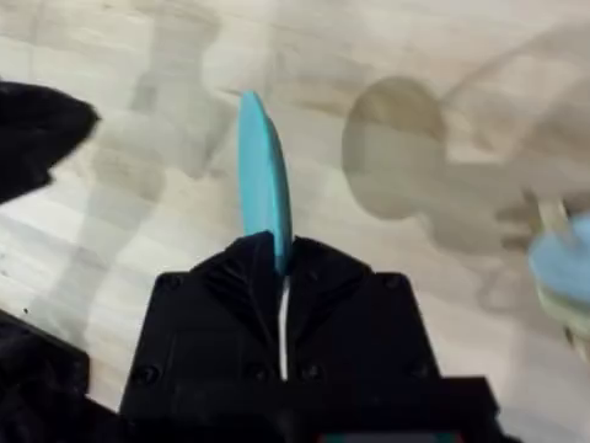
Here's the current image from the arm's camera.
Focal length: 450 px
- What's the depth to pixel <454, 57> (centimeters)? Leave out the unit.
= 35.2
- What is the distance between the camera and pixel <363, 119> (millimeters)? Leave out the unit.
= 390
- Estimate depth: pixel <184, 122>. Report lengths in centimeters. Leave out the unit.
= 45.5
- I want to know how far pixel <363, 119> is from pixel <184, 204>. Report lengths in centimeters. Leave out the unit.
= 21.1
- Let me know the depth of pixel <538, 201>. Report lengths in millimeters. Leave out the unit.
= 356
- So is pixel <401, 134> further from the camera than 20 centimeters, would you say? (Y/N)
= Y
